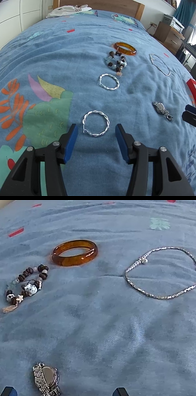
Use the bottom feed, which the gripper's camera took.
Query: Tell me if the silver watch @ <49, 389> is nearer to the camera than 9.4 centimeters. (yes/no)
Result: no
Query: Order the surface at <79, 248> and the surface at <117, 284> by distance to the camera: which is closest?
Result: the surface at <117, 284>
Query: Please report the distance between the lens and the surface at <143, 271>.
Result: about 26.2 centimeters
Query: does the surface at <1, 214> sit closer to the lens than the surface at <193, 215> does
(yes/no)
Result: no
